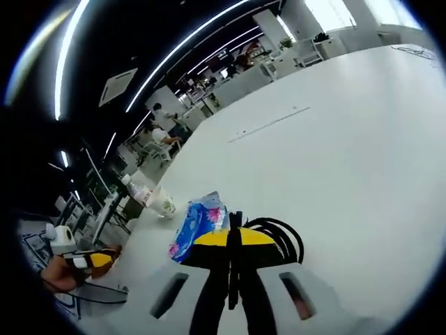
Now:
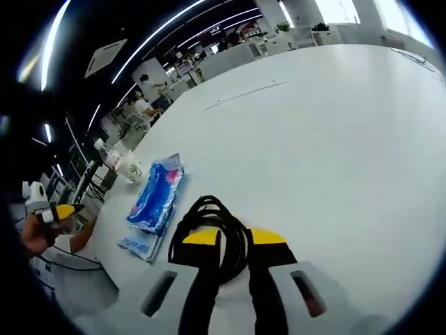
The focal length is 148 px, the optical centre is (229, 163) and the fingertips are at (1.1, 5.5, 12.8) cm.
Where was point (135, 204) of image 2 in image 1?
[174, 240]
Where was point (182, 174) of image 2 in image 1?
[225, 212]
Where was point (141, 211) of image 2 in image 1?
[186, 251]
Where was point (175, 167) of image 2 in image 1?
[217, 206]
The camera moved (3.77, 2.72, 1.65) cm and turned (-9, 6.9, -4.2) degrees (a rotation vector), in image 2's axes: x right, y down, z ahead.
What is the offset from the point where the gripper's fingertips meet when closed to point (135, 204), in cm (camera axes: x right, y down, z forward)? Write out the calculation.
Same point in image 1: (174, 240)
Lens distortion: too large to triangulate
Depth ~ 25.9 cm
Right of the camera ~ -19.8 cm
Down from the camera ~ 8.5 cm
From the fingertips = (right, down, depth) - fingertips = (-19.8, 8.5, 25.9) - (1.1, 5.5, 12.8) = (-20.9, 3.0, 13.1) cm
Between the fingers? no
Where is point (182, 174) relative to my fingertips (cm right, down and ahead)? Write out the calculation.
Same point in image 1: (225, 212)
Lens distortion: small
Corrected for the turn = (225, 212) rotated by (9, -6.9, 4.2) degrees = (205, 187)
Parallax in x = 205 - 182 = 23 px
Pixels from centre = 205 - 229 = -24 px
Depth = (focal length * move right - pixels from centre * move ahead) / parallax = (148 * 3.77 - (-24) * 1.65) / 23 = (557.96 - (-39.6)) / 23 = 597.56 / 23 = 26.0 cm
Right of the camera = (x - centre x) * depth / focal length = (182 - 229) * 26.0 / 148 = -8.3 cm
Down from the camera = (y - centre y) * depth / focal length = (174 - 163) * 26.0 / 148 = 1.9 cm
From the fingertips = (right, down, depth) - fingertips = (-8.3, 1.9, 26.0) - (1.1, 5.5, 12.8) = (-9.4, -3.6, 13.2) cm
Between the fingers? no
